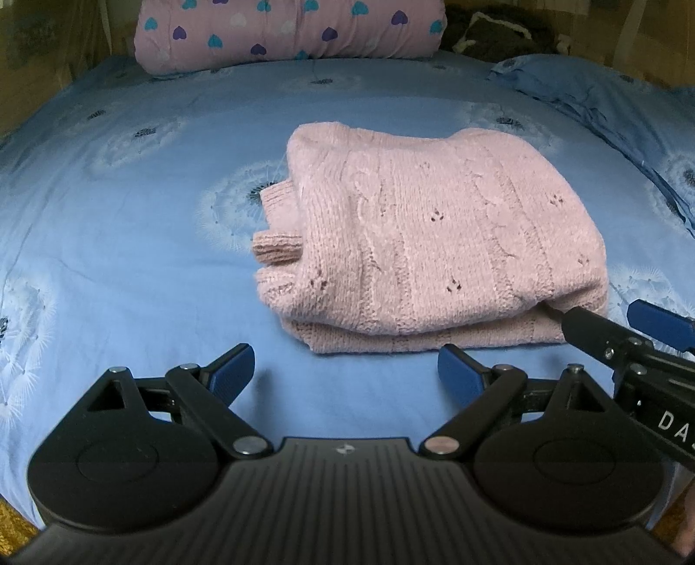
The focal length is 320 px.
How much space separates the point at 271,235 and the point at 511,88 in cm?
75.4

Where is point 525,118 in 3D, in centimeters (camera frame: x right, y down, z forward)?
(31.1, -27.4, 45.9)

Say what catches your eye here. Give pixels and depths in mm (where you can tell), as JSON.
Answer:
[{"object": "pink cable-knit sweater", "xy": [435, 235]}, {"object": "blue bed sheet", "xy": [130, 226], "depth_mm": 265}]

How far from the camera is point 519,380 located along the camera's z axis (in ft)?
0.290

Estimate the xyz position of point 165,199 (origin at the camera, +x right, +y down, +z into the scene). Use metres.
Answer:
(-0.187, -0.077, 0.290)

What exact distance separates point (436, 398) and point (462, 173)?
14.5 cm

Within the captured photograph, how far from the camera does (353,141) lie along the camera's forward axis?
0.260 metres

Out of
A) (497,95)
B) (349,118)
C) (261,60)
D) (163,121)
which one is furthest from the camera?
(261,60)

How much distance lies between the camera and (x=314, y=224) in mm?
154

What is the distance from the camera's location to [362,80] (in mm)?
594

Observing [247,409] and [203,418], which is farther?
[247,409]

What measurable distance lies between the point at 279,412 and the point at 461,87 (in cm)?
69.6

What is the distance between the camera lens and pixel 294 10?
592mm

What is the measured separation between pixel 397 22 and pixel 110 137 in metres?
0.700

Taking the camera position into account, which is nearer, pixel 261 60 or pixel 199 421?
pixel 199 421

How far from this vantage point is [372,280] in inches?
6.07

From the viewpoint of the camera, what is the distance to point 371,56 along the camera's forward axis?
72.5cm

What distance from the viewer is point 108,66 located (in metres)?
0.925
